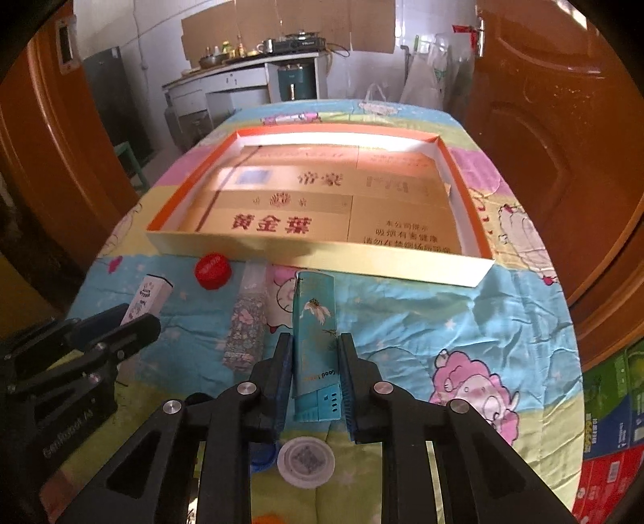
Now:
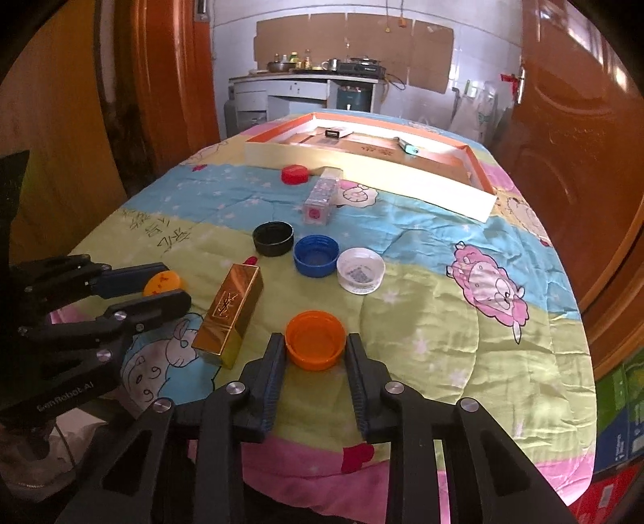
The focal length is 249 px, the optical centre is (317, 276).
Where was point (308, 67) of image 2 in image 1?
[243, 54]
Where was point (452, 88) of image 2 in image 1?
[400, 45]
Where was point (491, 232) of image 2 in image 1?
[484, 305]
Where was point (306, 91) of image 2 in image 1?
[244, 80]
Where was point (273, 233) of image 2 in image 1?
hidden
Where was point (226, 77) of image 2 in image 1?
[159, 85]
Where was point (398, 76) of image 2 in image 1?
[340, 43]
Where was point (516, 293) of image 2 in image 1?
[508, 407]
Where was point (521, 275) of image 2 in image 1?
[518, 371]
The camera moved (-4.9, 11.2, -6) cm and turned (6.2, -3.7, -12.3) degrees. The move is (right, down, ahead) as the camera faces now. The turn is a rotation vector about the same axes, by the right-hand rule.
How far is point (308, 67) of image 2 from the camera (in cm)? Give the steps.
In image 1: (243, 54)
Lens distortion: too large to triangulate
Depth ~ 161.0 cm
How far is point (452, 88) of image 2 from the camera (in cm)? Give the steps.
In image 1: (400, 45)
Lens distortion: too large to triangulate
Depth ~ 136.7 cm
